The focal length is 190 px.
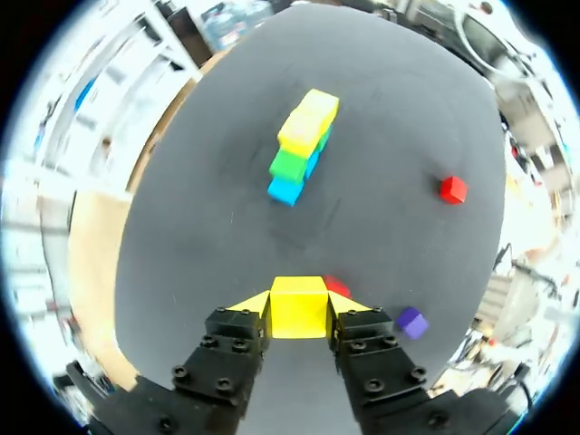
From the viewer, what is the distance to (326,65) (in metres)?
0.26

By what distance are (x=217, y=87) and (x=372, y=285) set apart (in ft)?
1.39

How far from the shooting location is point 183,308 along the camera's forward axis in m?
0.24

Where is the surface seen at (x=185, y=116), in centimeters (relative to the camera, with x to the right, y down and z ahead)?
(-21.3, -19.8, 27.3)

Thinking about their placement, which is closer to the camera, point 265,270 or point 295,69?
point 265,270

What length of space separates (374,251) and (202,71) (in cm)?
187.2

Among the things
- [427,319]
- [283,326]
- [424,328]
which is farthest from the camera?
[427,319]

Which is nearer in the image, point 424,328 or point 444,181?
point 424,328

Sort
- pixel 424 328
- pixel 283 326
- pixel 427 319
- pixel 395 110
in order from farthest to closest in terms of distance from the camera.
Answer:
pixel 395 110, pixel 427 319, pixel 424 328, pixel 283 326

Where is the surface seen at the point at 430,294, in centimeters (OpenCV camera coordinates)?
(19.3, 10.6, 21.4)

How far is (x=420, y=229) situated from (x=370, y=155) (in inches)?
4.89

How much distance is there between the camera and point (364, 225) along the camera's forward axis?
0.23m

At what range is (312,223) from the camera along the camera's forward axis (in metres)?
0.24

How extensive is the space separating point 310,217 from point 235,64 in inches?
13.91

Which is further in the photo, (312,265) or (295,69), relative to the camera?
(295,69)

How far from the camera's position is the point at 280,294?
0.328 feet

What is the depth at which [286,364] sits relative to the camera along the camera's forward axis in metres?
0.22

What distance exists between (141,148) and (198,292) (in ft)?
4.55

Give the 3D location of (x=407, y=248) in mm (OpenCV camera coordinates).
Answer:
(145, 36, 224)

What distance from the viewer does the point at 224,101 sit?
10.57 inches

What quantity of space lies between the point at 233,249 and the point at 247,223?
0.133 ft

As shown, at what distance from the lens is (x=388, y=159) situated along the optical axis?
23.7 cm

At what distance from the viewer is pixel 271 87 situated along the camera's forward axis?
26.4cm
